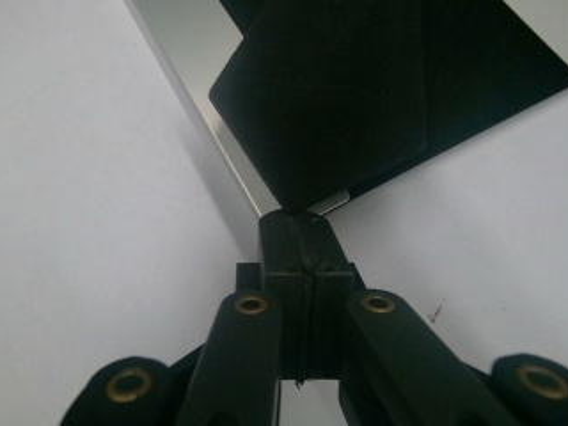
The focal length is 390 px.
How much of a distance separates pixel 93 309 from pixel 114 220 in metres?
0.03

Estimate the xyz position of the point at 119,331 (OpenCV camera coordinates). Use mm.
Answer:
(-48, 35, 110)

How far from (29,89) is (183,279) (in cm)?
9.3

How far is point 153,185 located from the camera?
0.414ft

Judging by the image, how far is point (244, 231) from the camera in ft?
0.41

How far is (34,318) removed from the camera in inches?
4.28

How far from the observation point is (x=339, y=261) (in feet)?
0.26

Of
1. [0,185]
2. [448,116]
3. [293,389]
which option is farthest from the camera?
[448,116]

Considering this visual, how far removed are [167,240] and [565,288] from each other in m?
0.13

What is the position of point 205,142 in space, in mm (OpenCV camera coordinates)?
(-28, -24, 133)

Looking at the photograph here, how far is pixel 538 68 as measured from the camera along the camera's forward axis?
155 millimetres

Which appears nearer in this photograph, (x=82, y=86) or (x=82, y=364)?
(x=82, y=364)

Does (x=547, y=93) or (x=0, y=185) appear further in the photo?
(x=547, y=93)

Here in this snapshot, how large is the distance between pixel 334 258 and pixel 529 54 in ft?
0.45

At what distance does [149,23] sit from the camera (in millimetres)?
149

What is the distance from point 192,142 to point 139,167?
0.02 m

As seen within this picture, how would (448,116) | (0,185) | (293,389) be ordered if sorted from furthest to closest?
(448,116), (0,185), (293,389)

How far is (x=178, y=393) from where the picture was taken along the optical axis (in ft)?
0.18

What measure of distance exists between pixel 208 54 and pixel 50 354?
116 millimetres

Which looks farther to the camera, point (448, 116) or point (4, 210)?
point (448, 116)

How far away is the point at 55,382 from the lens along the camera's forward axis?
0.10 meters

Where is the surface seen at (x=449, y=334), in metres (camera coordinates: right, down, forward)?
(0.049, 0.036, 0.119)

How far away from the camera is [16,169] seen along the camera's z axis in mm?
124
